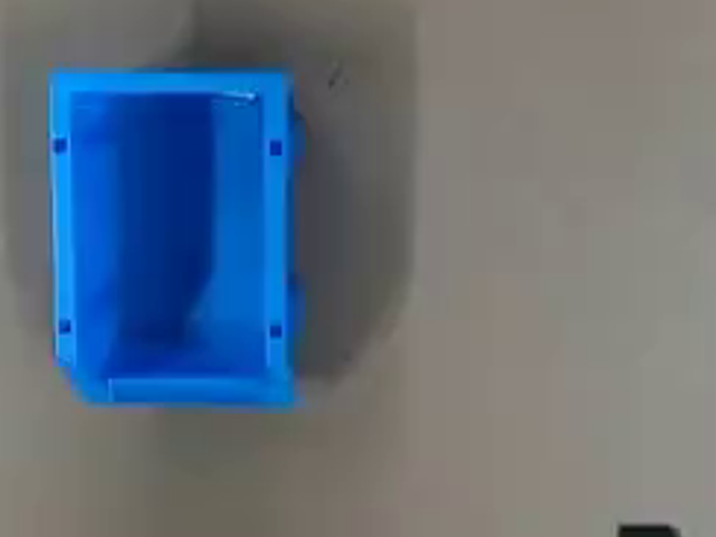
Prompt: Can the hand, opened 7 cm, get around the blue storage box at pixel (171, 162)?
1) No
2) Yes
Response: 1)

Prompt: What's the z-distance of the blue storage box at pixel (171, 162) from the camera?
1) 271.6 cm
2) 61.2 cm
3) 128.9 cm
4) 572.0 cm
Response: 2)

